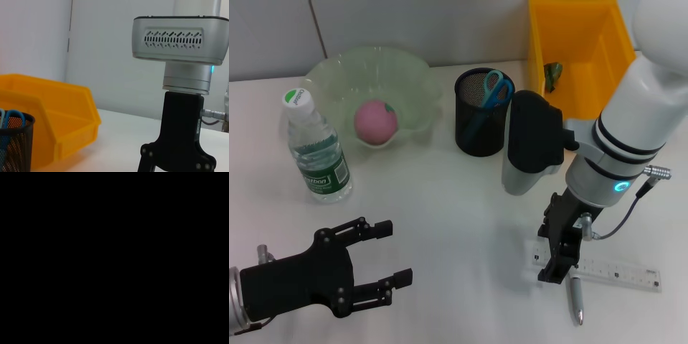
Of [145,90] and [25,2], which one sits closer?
[25,2]

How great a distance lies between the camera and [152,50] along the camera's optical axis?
0.993ft

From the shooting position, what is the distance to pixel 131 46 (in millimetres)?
884

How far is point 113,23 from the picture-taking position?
89.1 cm

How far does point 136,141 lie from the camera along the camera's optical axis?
0.65m

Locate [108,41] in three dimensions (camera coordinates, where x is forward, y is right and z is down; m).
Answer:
(0.902, -0.018, -0.135)

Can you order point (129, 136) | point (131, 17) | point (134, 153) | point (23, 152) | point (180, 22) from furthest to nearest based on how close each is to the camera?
point (131, 17)
point (129, 136)
point (134, 153)
point (23, 152)
point (180, 22)

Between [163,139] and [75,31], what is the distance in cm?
66.6

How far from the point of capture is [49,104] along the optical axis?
0.58m

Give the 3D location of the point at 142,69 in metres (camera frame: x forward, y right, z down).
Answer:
(0.879, 0.083, -0.049)

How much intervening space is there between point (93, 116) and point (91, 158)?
0.07m

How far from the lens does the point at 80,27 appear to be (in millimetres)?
924

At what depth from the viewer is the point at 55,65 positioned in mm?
876

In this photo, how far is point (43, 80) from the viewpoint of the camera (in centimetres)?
58.4

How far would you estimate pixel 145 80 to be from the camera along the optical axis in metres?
0.88

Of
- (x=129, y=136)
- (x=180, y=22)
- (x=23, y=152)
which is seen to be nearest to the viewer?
(x=180, y=22)

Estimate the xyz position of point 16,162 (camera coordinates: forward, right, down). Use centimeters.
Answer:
(35.7, -11.7, 9.2)

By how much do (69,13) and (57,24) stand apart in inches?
3.46

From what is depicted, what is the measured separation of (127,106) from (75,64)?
215 millimetres

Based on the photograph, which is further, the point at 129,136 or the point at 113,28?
the point at 113,28

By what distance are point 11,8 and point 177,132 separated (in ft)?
1.54

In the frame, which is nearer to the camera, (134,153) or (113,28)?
(134,153)

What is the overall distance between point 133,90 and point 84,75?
0.541 feet
